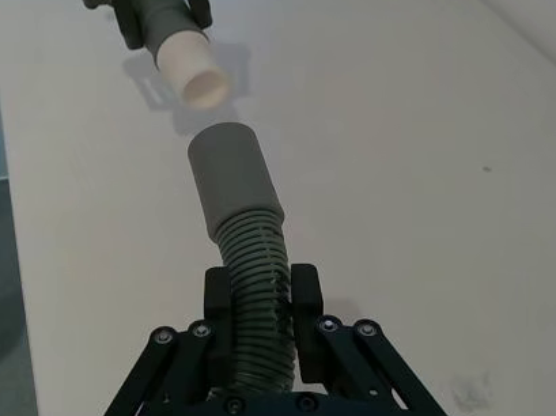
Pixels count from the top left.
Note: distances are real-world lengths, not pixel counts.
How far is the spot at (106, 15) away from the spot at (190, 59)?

313 mm

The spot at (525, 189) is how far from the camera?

416 mm

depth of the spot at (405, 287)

349 mm

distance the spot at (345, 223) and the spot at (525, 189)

150 mm

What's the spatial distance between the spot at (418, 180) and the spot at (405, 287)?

93 mm

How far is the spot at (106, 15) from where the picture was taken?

467 mm

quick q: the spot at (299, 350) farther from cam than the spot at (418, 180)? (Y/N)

N

